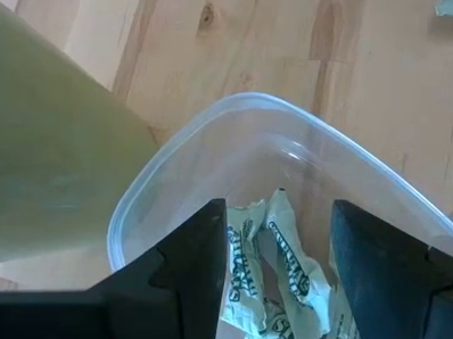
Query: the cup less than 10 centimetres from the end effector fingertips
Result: Yes
